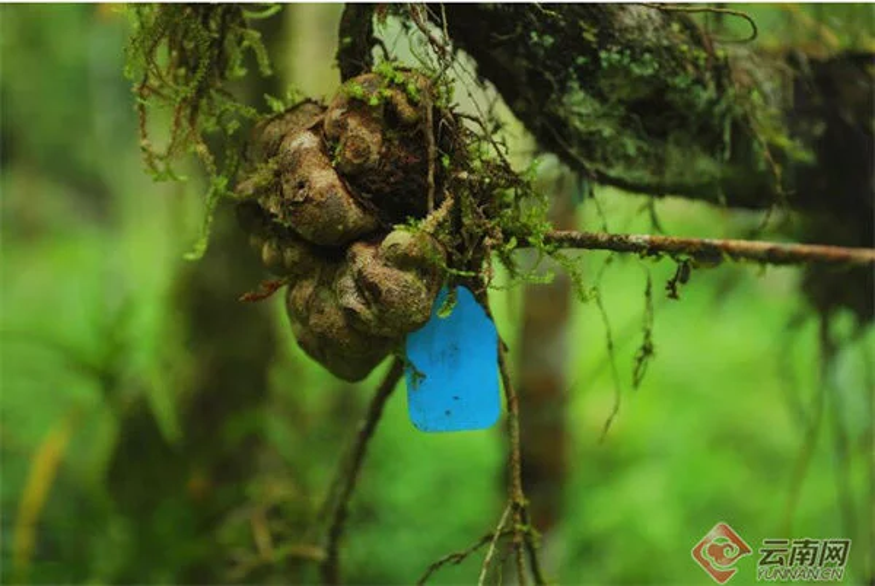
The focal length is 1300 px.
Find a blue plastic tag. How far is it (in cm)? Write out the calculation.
Location: (454, 368)
Edges: (449, 430), (460, 287)
Size in pixels = sqrt((460 - 449)^2 + (430 - 287)^2) = 143 px
Actual size: about 6.5 cm
Depth = focal length * actual size / size in pixels = 1300 * 6.5 / 143 = 59.1 cm
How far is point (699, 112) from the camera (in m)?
0.698
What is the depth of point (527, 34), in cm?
63.1
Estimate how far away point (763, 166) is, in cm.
73.0
